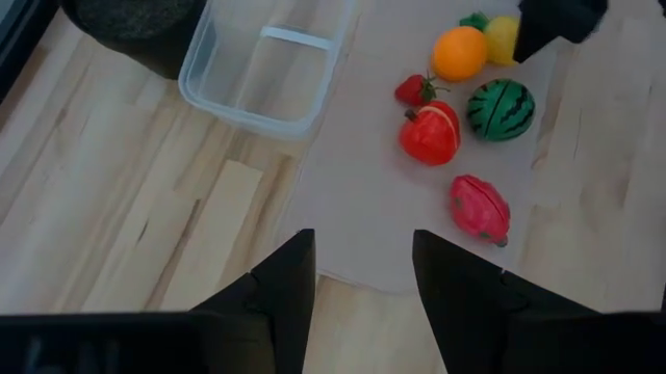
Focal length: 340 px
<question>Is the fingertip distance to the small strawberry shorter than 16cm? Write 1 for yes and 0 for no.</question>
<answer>0</answer>
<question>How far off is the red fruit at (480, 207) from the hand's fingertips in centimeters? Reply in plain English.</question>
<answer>Around 23.9cm to the red fruit at (480, 207).</answer>
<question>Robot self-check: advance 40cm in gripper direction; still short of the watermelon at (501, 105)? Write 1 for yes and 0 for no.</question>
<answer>0</answer>
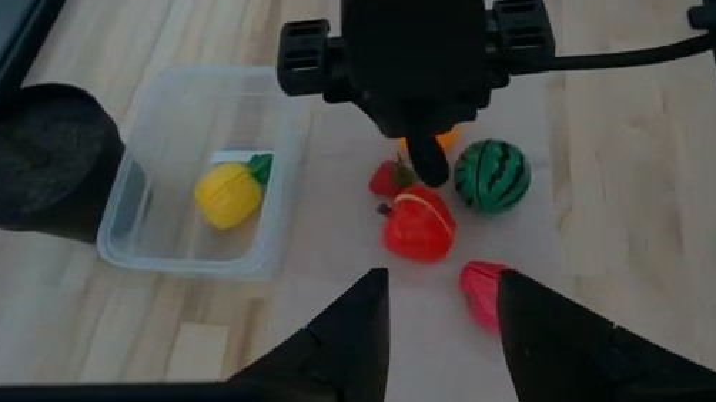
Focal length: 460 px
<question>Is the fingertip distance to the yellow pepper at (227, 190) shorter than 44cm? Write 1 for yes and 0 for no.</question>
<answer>1</answer>
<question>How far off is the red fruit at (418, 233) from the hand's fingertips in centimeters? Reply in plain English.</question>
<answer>Around 25.0cm to the red fruit at (418, 233).</answer>
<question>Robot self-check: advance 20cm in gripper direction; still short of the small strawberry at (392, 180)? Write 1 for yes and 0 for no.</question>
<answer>1</answer>
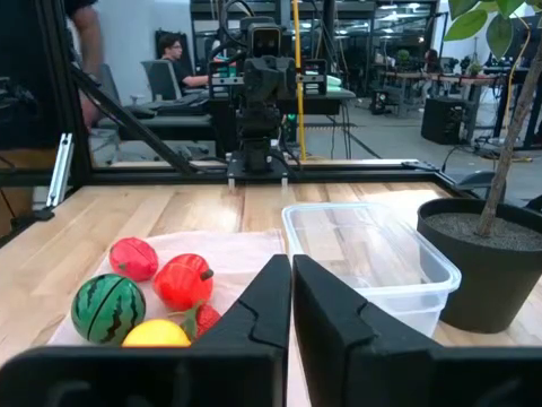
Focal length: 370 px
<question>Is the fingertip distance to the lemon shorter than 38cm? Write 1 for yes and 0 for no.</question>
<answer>1</answer>
